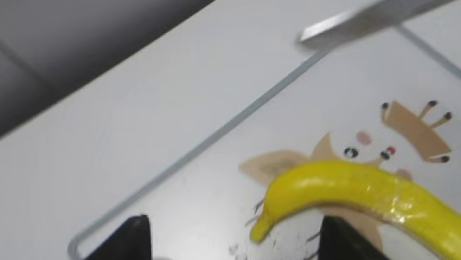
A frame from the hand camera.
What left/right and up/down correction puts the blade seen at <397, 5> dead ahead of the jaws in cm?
right: 16.6 cm, up: 3.9 cm
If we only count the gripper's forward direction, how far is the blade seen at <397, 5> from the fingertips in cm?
33.9 cm
